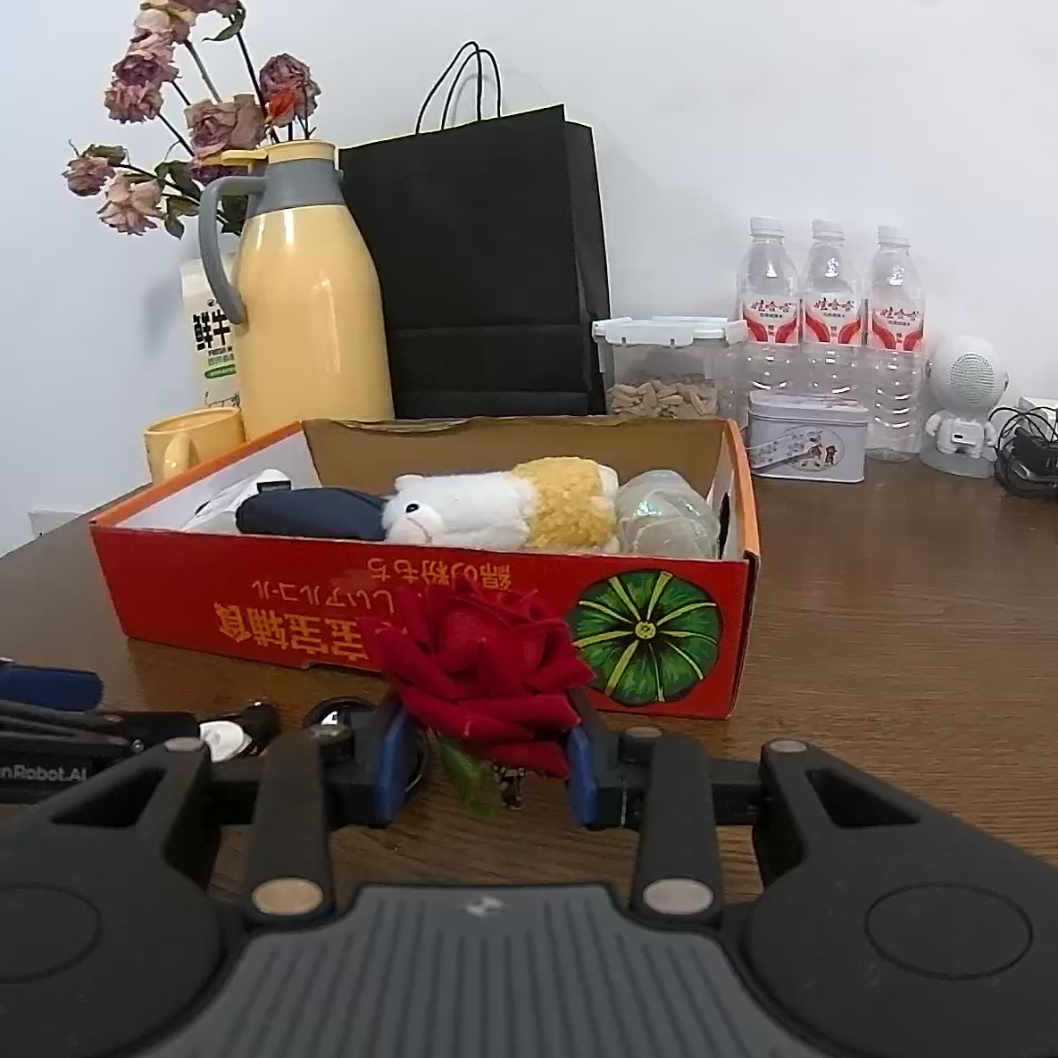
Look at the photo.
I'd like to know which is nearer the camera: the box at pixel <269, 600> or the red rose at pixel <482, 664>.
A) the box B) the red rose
B) the red rose
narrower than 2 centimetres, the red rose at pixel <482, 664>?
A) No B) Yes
A) No
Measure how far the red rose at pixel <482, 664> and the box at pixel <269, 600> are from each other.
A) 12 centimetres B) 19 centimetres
B) 19 centimetres
